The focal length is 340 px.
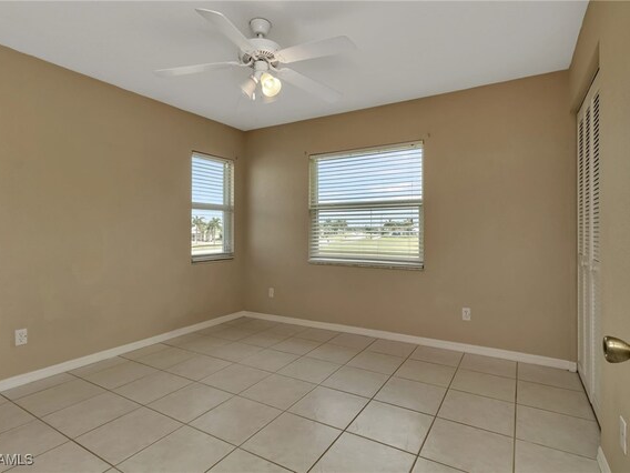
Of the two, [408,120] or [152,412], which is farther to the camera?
[408,120]

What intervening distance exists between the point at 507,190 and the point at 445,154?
67 centimetres

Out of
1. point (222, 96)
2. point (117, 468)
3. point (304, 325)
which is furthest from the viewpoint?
point (304, 325)

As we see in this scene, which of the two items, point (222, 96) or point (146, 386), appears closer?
point (146, 386)

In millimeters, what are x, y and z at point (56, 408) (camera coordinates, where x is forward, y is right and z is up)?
(2263, -1749, -1157)

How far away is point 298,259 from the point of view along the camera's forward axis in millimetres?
4303

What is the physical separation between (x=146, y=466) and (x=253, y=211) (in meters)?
3.31

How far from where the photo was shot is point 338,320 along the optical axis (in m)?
4.03

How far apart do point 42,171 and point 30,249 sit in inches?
24.8

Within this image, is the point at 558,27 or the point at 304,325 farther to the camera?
the point at 304,325

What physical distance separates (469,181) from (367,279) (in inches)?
57.7

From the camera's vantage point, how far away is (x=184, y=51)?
8.48ft

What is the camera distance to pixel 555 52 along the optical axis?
2.61 m

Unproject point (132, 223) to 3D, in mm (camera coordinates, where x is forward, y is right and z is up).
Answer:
(3378, -1835, 128)

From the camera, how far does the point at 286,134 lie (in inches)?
173

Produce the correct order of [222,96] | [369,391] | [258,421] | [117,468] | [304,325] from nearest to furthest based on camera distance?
[117,468], [258,421], [369,391], [222,96], [304,325]

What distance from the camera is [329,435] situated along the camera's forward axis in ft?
6.48

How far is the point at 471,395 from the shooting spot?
8.00 ft

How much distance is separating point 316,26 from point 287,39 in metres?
0.25

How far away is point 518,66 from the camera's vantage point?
283cm

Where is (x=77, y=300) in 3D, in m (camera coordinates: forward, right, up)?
(2.95, -2.09, -0.56)

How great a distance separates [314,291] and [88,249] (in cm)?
241

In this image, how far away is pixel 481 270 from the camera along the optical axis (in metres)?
3.25
